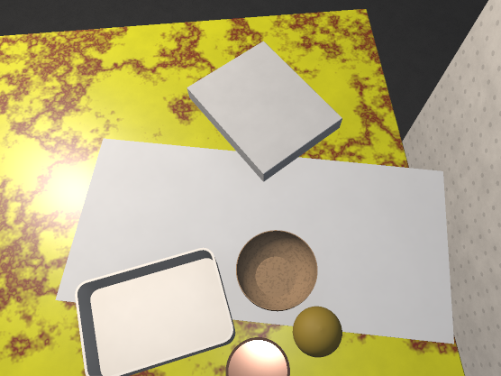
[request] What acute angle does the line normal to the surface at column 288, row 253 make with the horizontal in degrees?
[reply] About 50°
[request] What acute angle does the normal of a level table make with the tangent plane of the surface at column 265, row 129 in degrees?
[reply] About 90°
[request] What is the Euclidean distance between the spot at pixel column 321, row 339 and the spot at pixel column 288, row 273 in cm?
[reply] About 12.2 centimeters
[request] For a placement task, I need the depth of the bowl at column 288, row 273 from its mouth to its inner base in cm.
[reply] About 4.7 centimeters
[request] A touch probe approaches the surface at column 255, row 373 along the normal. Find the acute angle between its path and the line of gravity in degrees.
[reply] About 0°
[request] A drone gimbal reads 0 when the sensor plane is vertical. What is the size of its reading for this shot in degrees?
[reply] About 65°
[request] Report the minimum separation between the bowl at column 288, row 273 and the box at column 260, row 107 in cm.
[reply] About 10.3 centimeters
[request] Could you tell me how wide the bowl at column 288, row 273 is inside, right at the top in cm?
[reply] About 11.1 centimeters
